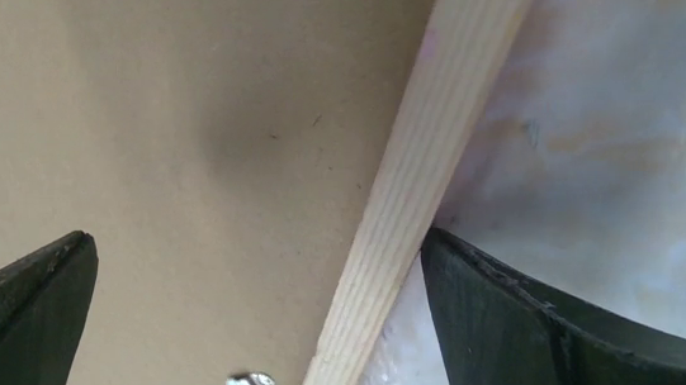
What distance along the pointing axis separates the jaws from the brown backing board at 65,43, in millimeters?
about 70 millimeters
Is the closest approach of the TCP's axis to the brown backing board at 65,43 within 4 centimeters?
no
